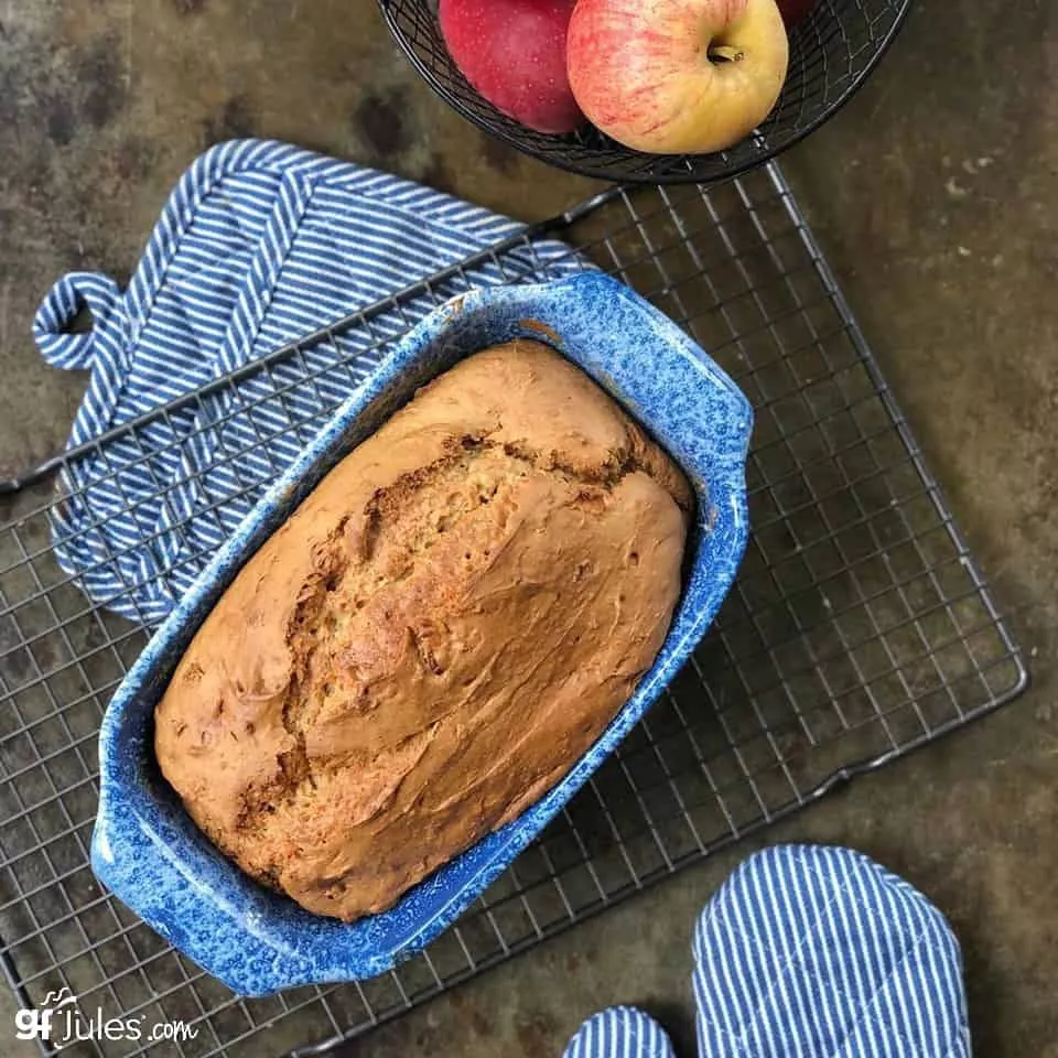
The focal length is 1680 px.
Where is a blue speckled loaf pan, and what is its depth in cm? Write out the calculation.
Location: (373, 946)
Edge pixels: (174, 940), (670, 323)
Span in pixels = √((670 − 174)² + (940 − 323)²) = 792 px
Actual span ≈ 28.2 cm
Distance = focal length × actual span / span in pixels = 1680 × 28.2 / 792 = 59.8 cm
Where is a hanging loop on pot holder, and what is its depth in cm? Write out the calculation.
Location: (67, 313)
Edge pixels: (49, 363), (97, 272)
Span in pixels = √((97 − 49)² + (363 − 272)²) = 103 px
Actual span ≈ 4.4 cm
Distance = focal length × actual span / span in pixels = 1680 × 4.4 / 103 = 71.8 cm
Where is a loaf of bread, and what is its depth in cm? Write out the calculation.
Location: (429, 636)
Edge pixels: (230, 856), (623, 411)
Span in pixels = √((623 − 230)² + (856 − 411)²) = 594 px
Actual span ≈ 20.7 cm
Distance = focal length × actual span / span in pixels = 1680 × 20.7 / 594 = 58.5 cm
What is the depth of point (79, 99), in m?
0.733
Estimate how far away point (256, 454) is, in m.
0.695
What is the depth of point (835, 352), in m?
0.723
